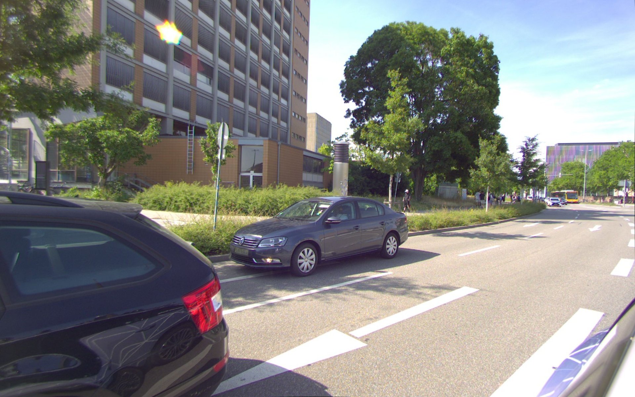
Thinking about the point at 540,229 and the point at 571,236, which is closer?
the point at 571,236

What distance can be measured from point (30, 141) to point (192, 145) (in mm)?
13463

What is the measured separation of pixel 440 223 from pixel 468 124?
70.5ft

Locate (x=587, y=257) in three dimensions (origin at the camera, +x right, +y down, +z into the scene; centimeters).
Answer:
(694, 154, 832)

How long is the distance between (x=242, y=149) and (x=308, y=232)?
839 inches

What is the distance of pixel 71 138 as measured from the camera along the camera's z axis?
2204cm

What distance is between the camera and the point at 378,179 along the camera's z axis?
45.1m

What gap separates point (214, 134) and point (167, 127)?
46.1 ft

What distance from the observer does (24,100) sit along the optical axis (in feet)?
17.2

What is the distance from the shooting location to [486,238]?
11930 millimetres

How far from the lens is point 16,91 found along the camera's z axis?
5188mm

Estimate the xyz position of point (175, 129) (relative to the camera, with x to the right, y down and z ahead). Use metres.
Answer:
(-14.87, -6.79, 35.37)

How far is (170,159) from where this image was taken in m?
26.9

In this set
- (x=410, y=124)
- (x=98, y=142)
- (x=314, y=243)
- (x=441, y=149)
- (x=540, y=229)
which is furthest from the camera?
(x=441, y=149)

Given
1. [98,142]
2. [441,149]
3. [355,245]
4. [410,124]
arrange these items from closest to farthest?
[355,245] < [410,124] < [98,142] < [441,149]

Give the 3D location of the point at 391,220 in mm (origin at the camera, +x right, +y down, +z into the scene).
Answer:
(1885, 606, 7916)

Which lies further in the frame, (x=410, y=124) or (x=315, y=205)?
(x=410, y=124)

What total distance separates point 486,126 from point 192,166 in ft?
86.8

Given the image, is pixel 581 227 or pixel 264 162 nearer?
pixel 581 227

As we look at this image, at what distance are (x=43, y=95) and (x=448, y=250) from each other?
9.37 meters

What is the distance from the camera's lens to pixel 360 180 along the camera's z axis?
130ft

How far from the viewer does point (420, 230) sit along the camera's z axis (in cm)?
1352

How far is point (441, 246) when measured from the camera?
9722mm
